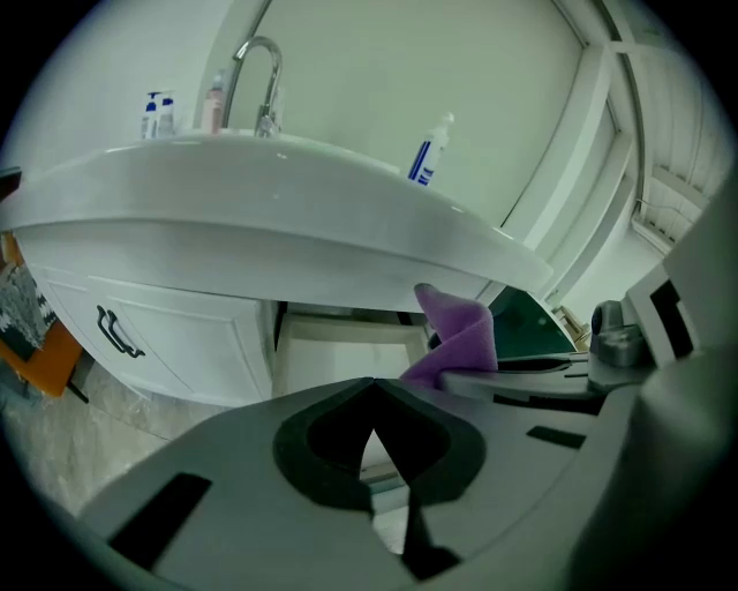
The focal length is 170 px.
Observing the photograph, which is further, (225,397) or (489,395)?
(225,397)

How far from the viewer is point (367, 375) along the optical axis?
286 millimetres

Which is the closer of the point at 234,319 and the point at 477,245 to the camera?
the point at 477,245

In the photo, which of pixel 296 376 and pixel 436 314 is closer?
pixel 436 314

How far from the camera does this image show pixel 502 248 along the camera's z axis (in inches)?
5.23

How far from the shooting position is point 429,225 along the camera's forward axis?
105 mm

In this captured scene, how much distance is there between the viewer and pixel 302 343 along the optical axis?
0.917 ft

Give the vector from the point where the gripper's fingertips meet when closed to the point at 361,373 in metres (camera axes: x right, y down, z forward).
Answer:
(-0.026, 0.084, 0.175)

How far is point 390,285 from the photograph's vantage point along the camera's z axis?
0.185m

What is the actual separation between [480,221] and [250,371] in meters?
0.376

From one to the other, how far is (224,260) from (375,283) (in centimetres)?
14.1

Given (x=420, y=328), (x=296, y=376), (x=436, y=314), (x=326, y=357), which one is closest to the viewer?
(x=436, y=314)

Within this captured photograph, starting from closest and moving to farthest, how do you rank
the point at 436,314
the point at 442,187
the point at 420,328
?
the point at 436,314 < the point at 420,328 < the point at 442,187

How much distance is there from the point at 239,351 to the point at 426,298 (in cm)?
26.2

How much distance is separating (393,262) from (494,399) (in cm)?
13.1

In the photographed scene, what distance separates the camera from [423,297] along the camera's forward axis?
0.174 m

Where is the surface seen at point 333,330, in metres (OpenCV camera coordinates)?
(-0.061, 0.059, 0.275)

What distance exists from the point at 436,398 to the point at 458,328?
0.083m

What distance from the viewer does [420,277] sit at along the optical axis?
0.606ft

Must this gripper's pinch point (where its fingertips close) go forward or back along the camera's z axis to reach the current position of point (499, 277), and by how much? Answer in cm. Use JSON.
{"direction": "forward", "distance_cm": 4.8}

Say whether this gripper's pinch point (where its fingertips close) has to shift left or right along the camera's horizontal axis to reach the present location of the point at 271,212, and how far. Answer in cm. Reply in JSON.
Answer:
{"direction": "left", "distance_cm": 6.0}

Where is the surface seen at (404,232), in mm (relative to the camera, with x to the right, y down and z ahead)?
(20, -39, 105)

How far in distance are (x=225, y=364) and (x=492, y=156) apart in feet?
4.153

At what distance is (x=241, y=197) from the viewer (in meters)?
0.070

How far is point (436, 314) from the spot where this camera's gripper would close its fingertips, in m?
0.078

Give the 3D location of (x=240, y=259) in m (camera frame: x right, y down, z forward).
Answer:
(-0.109, -0.029, 0.123)

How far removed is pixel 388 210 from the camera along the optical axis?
0.094 metres
